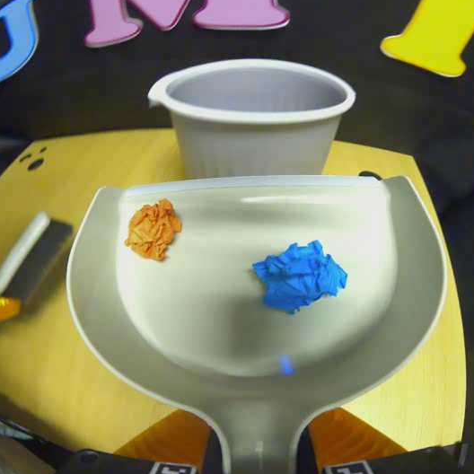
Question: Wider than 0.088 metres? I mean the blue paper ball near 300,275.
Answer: no

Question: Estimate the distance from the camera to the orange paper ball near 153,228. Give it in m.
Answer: 0.186 metres

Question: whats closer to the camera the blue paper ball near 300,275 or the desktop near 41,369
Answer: the blue paper ball

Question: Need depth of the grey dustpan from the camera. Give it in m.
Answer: 0.171 metres

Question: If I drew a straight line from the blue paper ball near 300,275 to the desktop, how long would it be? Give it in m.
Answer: 0.416 metres

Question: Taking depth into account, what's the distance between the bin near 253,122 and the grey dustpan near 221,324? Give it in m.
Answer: 0.173 metres

